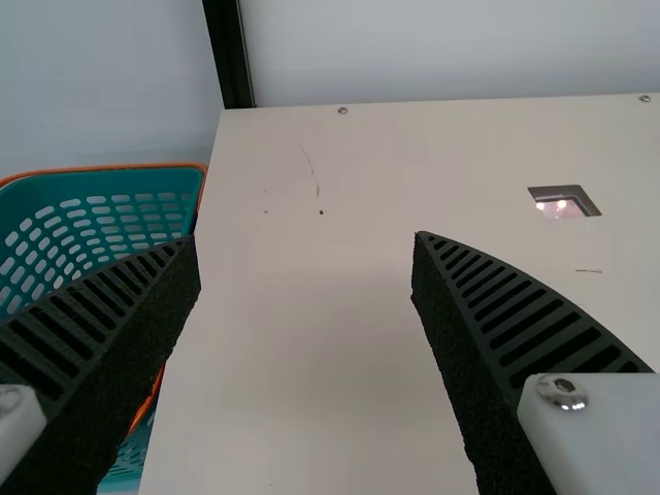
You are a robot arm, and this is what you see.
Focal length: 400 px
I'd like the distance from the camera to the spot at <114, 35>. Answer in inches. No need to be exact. roughly 21 inches
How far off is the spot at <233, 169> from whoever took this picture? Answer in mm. roughly 469 millimeters
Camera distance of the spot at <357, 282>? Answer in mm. roughly 359 millimeters
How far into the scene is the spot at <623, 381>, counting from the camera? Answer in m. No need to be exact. roughly 0.07 meters
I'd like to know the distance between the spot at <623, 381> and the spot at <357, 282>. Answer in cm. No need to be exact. roughly 29 centimeters
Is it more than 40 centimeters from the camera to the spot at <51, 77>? yes
